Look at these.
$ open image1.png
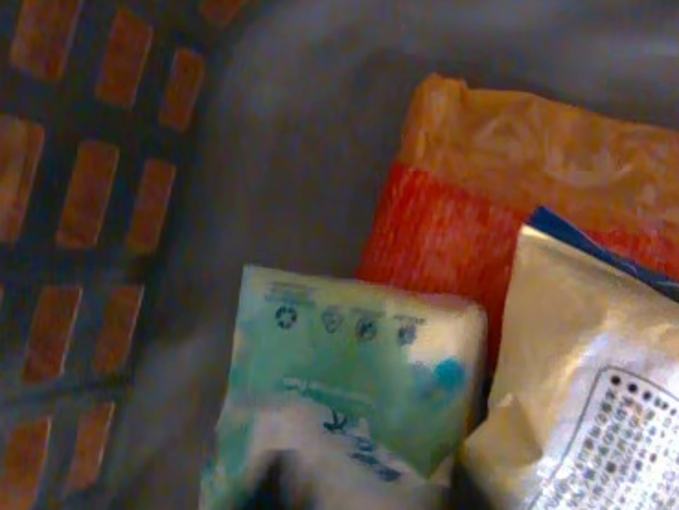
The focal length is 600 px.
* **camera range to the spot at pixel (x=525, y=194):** 15 cm
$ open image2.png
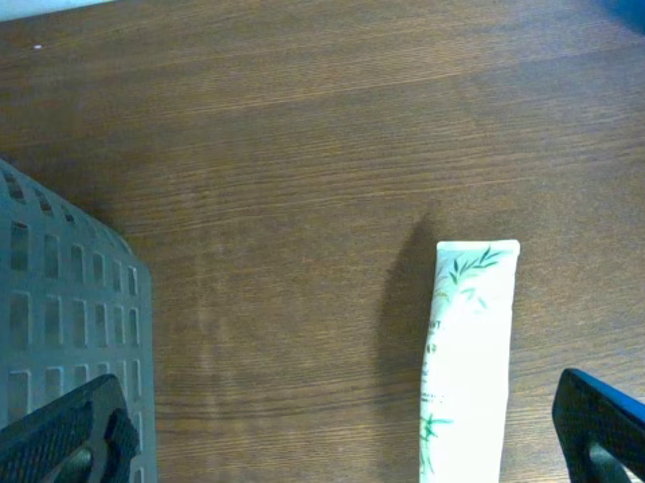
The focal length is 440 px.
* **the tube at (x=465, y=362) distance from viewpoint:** 29 cm
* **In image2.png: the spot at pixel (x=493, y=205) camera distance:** 35 cm
